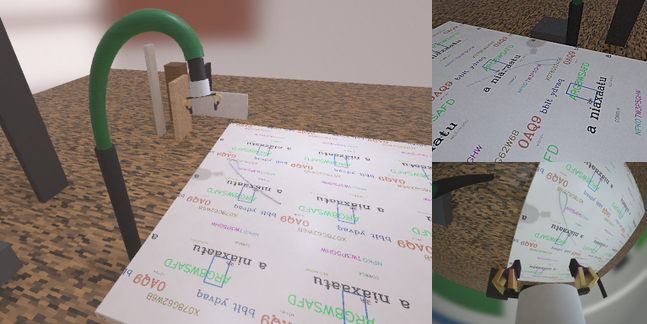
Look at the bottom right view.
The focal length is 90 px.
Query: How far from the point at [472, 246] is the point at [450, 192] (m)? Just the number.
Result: 1.094
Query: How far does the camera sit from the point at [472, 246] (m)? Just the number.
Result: 1.394
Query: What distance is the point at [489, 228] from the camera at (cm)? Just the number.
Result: 121.6
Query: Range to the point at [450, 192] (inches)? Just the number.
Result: 25.8
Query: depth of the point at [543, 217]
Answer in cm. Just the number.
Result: 35.1
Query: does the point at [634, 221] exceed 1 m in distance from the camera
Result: no
